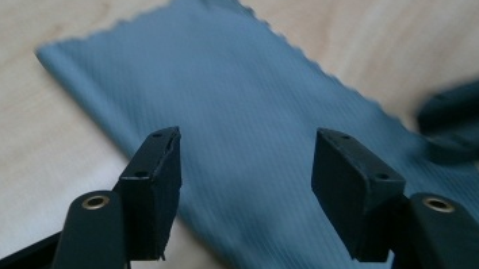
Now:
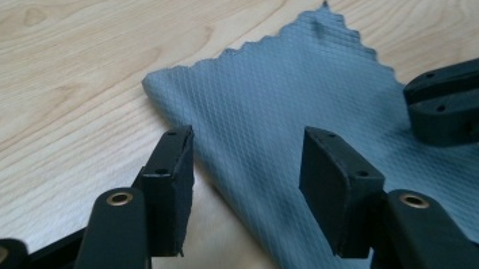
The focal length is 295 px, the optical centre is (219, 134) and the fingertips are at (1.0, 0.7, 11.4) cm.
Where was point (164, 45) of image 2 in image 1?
[64, 24]
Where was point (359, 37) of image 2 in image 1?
out of view
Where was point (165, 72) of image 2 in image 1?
[58, 43]
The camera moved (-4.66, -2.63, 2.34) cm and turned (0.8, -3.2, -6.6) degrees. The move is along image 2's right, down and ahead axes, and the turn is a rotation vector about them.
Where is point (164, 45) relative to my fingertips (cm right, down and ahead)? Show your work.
Match in image 1: (64, 24)
Lens distortion: small
Corrected for the turn = (64, 24) rotated by (-0.8, 3.2, 6.6) degrees = (98, 16)
Parallax in x = 98 - 164 = -66 px
Pixels from centre = 98 - 219 = -121 px
Depth = (focal length * move right - pixels from centre * move ahead) / parallax = (295 * (-4.66) - (-121) * 2.34) / (-66) = (-1374.7 - (-283.14)) / (-66) = -1091.56 / (-66) = 16.5 cm
Right of the camera = (x - centre x) * depth / focal length = (164 - 219) * 16.5 / 295 = -3.1 cm
Down from the camera = (y - centre y) * depth / focal length = (45 - 134) * 16.5 / 295 = -5.0 cm
From the fingertips = (right, down, depth) - fingertips = (-3.1, -5.0, 16.5) - (1.0, 0.7, 11.4) = (-4.1, -5.7, 5.1) cm
Would the fingertips close on that exact spot? no
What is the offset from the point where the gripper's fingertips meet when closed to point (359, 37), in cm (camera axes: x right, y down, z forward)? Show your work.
Match in image 1: out of view, so can't triangulate
Depth by eye ≈ 16.7 cm
Right of the camera = (x - centre x) * depth / focal length = (359 - 219) * 16.7 / 295 = 7.9 cm
Down from the camera = (y - centre y) * depth / focal length = (37 - 134) * 16.7 / 295 = -5.5 cm
From the fingertips = (right, down, depth) - fingertips = (7.9, -5.5, 16.7) - (1.0, 0.7, 11.4) = (6.9, -6.2, 5.3) cm
Would the fingertips close on that exact spot? no
